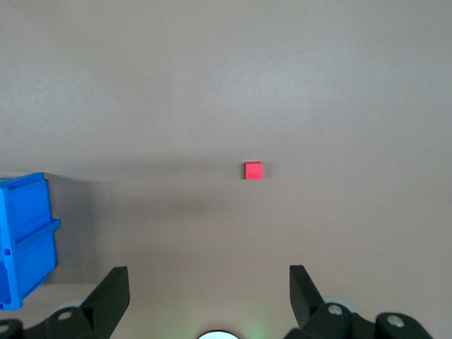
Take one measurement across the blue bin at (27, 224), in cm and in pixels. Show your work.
Physical span ≈ 25.3 cm
Opposite edges: (30, 174), (30, 293)
Apparent span = 293 - 174 = 119 px
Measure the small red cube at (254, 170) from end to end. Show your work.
Physical span ≈ 3.8 cm
Opposite edges: (245, 170), (263, 170)
Apparent span = 263 - 245 = 18 px
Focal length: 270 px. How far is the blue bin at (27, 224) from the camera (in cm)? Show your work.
Depth = focal length × physical span / apparent span = 270 × 25.3 / 119 = 57.4 cm
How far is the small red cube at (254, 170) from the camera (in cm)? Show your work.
Depth = focal length × physical span / apparent span = 270 × 3.8 / 18 = 57.0 cm
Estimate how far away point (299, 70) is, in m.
0.584
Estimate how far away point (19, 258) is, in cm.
53.6
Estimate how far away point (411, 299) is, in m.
0.682
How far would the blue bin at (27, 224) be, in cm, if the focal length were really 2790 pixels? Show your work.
Depth = focal length × physical span / apparent span = 2790 × 25.3 / 119 = 593.2 cm
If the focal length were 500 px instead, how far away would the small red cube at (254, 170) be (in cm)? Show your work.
Depth = focal length × physical span / apparent span = 500 × 3.8 / 18 = 105.6 cm
